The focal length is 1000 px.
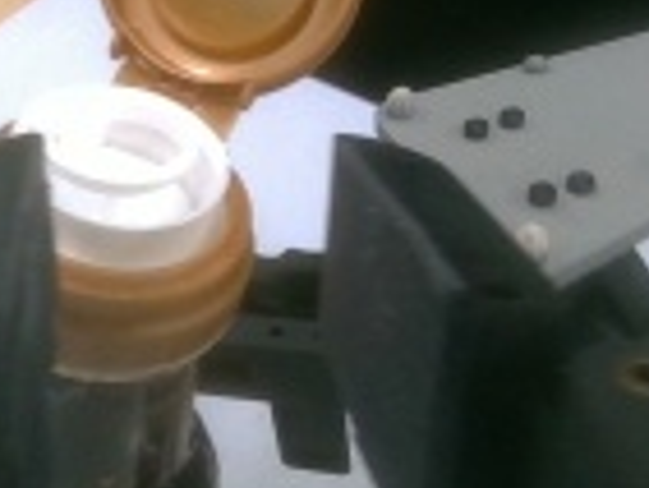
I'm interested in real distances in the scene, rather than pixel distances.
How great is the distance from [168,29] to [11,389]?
0.085m

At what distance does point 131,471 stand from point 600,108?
10.7 centimetres

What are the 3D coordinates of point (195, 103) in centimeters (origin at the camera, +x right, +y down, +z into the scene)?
(-1.9, -2.0, 14.5)

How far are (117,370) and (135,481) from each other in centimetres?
3.6

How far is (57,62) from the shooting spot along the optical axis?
0.527 meters

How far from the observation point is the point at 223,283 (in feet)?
0.410

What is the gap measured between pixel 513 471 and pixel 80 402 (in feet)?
0.223

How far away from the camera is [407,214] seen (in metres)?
0.091

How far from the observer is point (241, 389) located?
0.245 metres

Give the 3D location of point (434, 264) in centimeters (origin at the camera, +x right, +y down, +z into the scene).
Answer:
(0.8, 0.1, 8.3)

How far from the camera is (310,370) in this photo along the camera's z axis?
23.4 cm

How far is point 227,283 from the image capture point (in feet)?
0.410

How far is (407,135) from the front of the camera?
0.631 ft

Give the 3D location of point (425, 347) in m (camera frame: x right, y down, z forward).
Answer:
(0.007, 0.008, 0.084)

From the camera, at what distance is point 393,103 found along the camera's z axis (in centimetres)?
19.6

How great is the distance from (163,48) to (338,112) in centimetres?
42.4

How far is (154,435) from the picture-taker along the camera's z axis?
150mm

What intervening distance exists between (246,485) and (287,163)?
0.637ft
